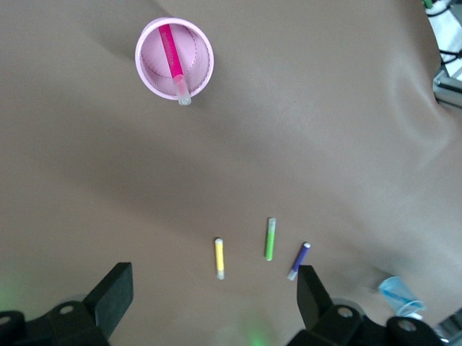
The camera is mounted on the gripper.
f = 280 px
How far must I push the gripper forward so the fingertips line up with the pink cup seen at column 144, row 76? 0.178 metres
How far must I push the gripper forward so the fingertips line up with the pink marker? 0.208 metres
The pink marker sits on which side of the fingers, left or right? left
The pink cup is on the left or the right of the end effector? left
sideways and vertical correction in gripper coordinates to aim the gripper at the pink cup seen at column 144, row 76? left: 0.094 metres and up: 0.165 metres
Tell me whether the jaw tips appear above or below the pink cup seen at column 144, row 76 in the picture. below
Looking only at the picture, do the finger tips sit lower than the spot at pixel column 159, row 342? no
